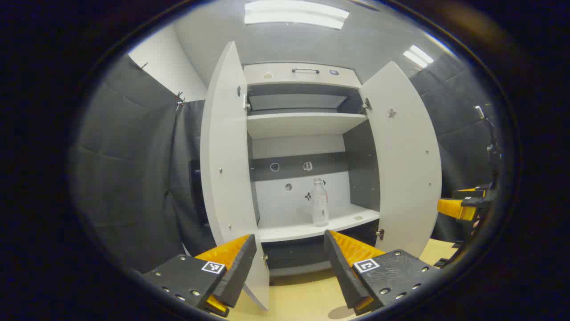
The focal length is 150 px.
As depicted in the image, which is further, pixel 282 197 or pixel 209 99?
pixel 282 197

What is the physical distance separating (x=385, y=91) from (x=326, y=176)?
57.9 centimetres

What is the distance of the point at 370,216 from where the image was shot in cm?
48.8

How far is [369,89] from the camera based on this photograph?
45.6cm

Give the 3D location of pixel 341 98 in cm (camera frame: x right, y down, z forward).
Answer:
(30.5, -39.5, 65.4)

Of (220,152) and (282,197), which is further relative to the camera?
(282,197)

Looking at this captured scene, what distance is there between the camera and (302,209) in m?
0.745

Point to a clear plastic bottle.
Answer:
(319, 203)

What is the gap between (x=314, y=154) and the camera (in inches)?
30.62

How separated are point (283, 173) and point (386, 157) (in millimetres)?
508

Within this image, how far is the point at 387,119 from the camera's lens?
15.90 inches

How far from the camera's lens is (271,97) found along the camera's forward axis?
24.73 inches

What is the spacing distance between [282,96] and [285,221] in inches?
27.02

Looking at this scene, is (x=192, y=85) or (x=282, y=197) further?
(x=192, y=85)

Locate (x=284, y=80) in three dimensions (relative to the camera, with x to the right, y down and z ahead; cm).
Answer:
(-0.1, -39.3, 51.2)

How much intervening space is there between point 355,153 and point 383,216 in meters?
0.391

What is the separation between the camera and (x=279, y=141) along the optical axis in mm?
771

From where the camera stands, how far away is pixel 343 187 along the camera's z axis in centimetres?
77.1
